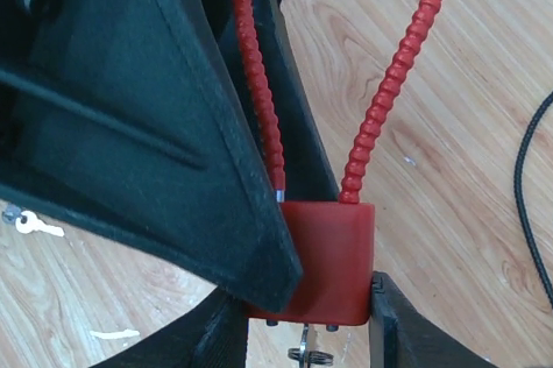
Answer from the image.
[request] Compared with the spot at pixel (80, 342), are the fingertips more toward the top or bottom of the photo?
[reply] top
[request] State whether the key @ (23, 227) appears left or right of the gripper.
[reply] left
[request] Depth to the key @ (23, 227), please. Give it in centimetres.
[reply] roughly 36.0 centimeters
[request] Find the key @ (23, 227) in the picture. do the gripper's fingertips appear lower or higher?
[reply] lower
